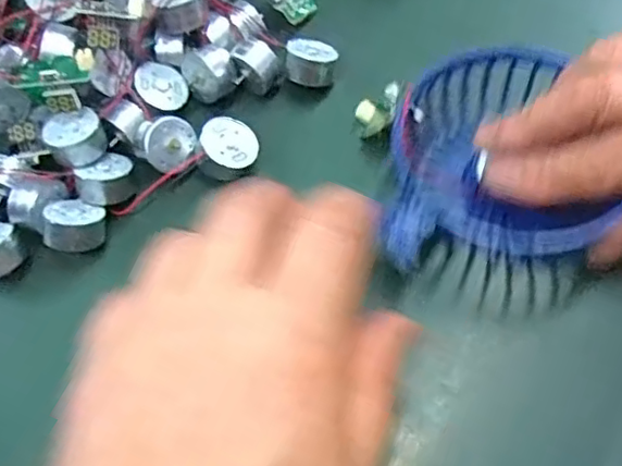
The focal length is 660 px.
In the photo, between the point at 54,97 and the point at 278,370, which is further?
the point at 54,97

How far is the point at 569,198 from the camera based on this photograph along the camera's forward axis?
0.772 feet

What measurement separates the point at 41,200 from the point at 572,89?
209 millimetres

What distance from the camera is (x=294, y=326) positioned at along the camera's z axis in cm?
14.7

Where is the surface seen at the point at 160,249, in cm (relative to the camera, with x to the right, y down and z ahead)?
(-4.2, 0.5, 18.4)

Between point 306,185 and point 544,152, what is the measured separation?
9.7 centimetres

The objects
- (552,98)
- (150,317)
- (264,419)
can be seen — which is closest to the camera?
(264,419)

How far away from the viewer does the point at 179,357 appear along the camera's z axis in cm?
14.6

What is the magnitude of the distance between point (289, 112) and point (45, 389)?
16.1 cm

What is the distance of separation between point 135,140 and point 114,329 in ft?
0.436

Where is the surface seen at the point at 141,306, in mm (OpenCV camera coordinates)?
(-43, 19, 166)

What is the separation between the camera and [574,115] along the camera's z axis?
232 mm

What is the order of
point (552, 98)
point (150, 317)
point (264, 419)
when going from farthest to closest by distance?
point (552, 98) → point (150, 317) → point (264, 419)

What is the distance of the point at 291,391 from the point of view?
141mm

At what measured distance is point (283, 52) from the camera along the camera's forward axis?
0.295 meters

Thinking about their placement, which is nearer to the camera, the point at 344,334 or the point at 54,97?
the point at 344,334

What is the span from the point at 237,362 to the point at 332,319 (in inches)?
0.93

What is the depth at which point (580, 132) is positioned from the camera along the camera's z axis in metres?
0.234

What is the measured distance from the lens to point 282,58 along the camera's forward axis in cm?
29.4

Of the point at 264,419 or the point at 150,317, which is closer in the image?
the point at 264,419

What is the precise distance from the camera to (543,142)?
24.5 cm

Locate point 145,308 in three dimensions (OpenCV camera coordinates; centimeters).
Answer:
(-4.2, 1.9, 16.5)

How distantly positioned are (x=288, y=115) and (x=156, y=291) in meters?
0.152
